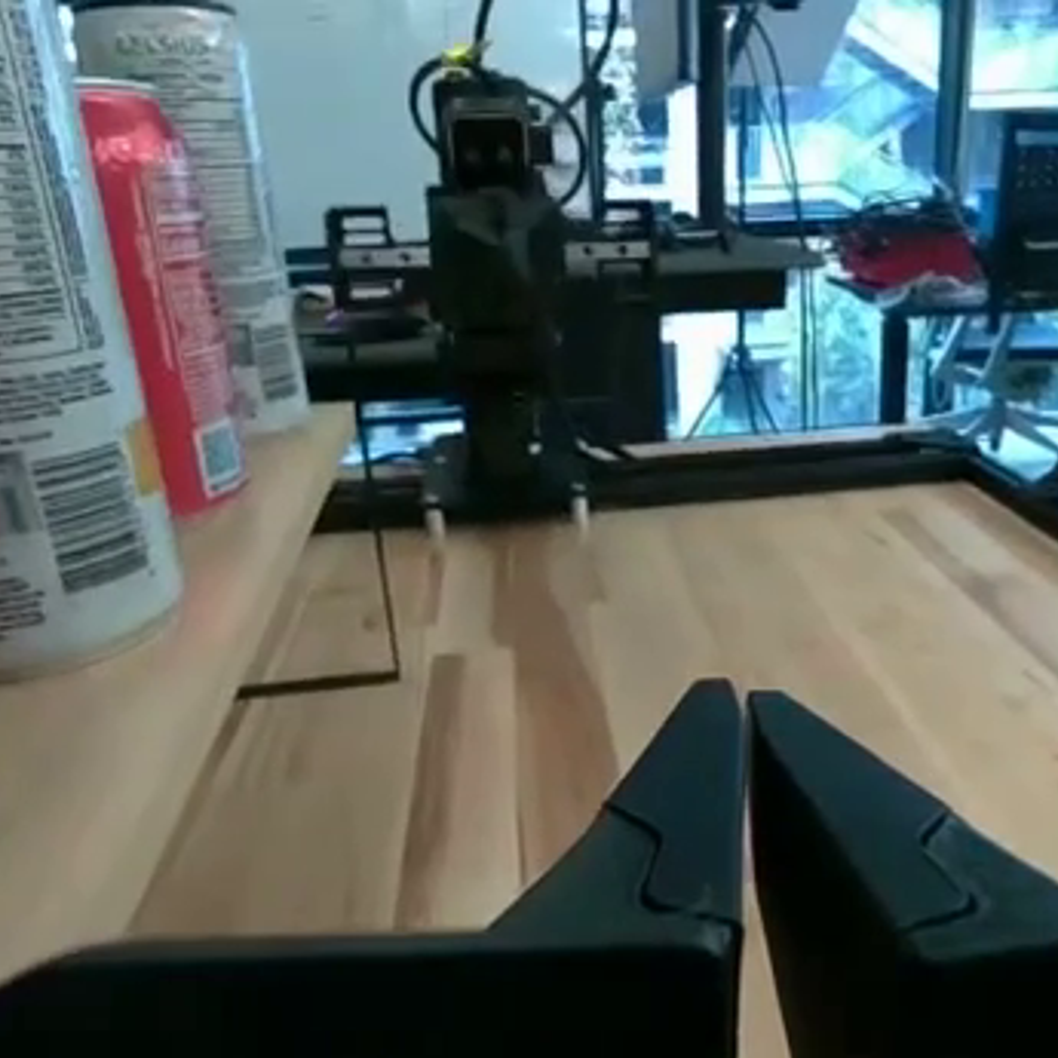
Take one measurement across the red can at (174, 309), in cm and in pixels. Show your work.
True span ~ 11.5 cm
Endpoints: (123, 81), (218, 499)
Span in pixels = sqrt((218 - 123)**2 + (499 - 81)**2) = 429 px
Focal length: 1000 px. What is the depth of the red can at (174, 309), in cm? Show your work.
Distance from the camera = focal length * true span / span in pixels = 1000 * 11.5 / 429 = 26.8 cm
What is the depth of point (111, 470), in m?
0.210
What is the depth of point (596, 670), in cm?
52.1
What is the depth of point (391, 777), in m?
0.435
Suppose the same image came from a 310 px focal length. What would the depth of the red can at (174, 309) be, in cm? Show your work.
Distance from the camera = focal length * true span / span in pixels = 310 * 11.5 / 429 = 8.3 cm
